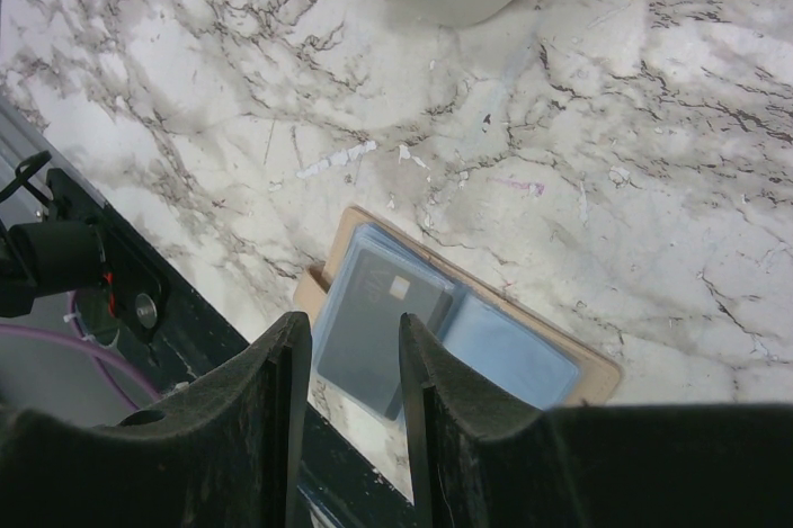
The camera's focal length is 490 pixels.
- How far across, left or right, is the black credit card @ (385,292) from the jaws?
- 1.3cm to the right
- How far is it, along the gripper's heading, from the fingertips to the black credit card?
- approximately 6.8cm
